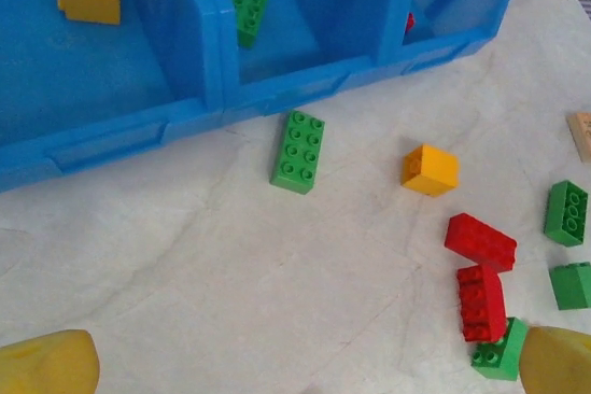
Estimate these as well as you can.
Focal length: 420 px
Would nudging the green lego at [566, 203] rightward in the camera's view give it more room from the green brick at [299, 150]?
yes
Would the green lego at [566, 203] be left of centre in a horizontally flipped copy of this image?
yes
